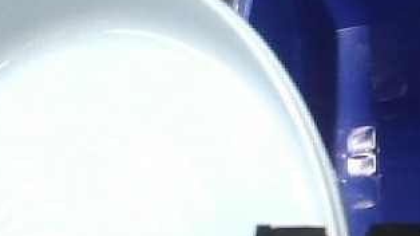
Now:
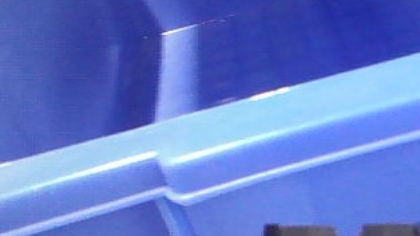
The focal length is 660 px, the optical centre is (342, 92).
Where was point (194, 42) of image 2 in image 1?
[365, 41]
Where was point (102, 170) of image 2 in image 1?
out of view
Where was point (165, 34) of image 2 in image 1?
[339, 31]
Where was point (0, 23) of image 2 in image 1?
hidden
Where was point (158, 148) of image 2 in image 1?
out of view
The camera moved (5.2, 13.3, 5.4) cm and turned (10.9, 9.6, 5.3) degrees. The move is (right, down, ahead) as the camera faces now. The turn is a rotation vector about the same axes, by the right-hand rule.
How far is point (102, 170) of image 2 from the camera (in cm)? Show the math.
Match in image 1: out of view, so can't triangulate
Estimated depth ~ 18.5 cm
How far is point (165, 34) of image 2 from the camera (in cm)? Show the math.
Match in image 1: (339, 31)
Lens distortion: small
Without the rotation = (339, 31) rotated by (-10.9, -9.6, -5.3) degrees = (227, 163)
Disparity in y = 163 - 34 = 129 px
Pixels from centre = 163 - 92 = 71 px
Depth = (focal length * move down - pixels from centre * move ahead) / disparity = (660 * 13.3 - 71 * 5.4) / 129 = (8778 - 383.4) / 129 = 8394.6 / 129 = 65.1 cm
